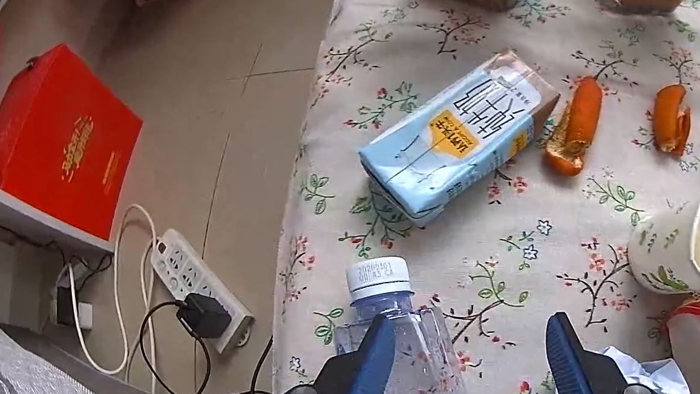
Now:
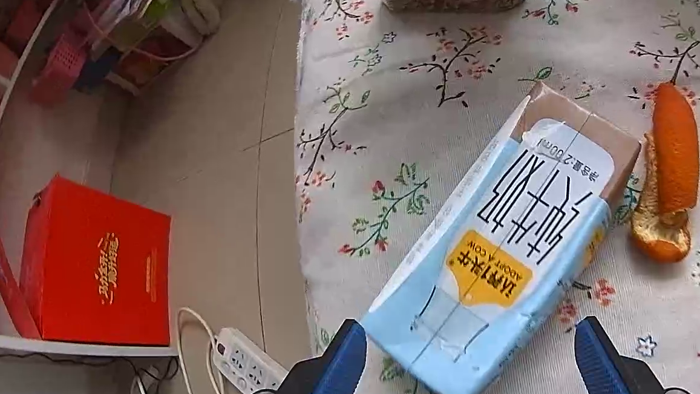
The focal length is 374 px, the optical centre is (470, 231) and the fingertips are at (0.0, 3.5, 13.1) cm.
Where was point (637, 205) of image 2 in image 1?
[551, 135]
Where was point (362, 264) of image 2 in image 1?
[359, 134]
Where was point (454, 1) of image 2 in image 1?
out of view
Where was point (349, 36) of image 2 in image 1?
out of view
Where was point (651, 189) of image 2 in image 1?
[563, 130]
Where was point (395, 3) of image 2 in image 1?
out of view
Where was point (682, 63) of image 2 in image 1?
[605, 69]
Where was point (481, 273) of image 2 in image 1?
[448, 135]
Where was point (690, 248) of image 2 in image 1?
[583, 171]
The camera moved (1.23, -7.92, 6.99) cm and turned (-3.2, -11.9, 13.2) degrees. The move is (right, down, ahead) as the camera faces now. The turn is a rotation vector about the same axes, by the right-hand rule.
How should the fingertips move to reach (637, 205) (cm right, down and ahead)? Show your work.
Match in image 1: (551, 135)
Lens distortion: small
Without the rotation = (551, 135) rotated by (3.2, 11.9, -13.2) degrees = (610, 79)
Shift in y = 79 - 205 = -126 px
Pixels from centre = 79 - 231 = -152 px
Depth = (focal length · move down - pixels from centre · move ahead) / shift = (374 · (-7.92) - (-152) · 6.99) / (-126) = (-2962.08 - (-1062.48)) / (-126) = -1899.6 / (-126) = 15.1 cm
Right of the camera ≈ 7.3 cm
Down from the camera ≈ -1.1 cm
From the fingertips = (right, down, depth) - fingertips = (7.3, -1.1, 15.1) - (0.0, 3.5, 13.1) = (7.3, -4.6, 2.0) cm
If I closed now, would that point be between the fingertips? no
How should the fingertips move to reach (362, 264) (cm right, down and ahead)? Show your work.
Match in image 1: (359, 134)
Lens distortion: small
Without the rotation = (359, 134) rotated by (3.2, 11.9, -13.2) degrees = (417, 135)
Shift in y = 135 - 264 = -129 px
Pixels from centre = 135 - 231 = -96 px
Depth = (focal length · move down - pixels from centre · move ahead) / shift = (374 · (-7.92) - (-96) · 6.99) / (-129) = (-2962.08 - (-671.04)) / (-129) = -2291.04 / (-129) = 17.8 cm
Right of the camera ≈ -5.3 cm
Down from the camera ≈ 1.6 cm
From the fingertips = (right, down, depth) - fingertips = (-5.3, 1.6, 17.8) - (0.0, 3.5, 13.1) = (-5.3, -1.9, 4.7) cm
If I closed now, would that point be between the fingertips? no
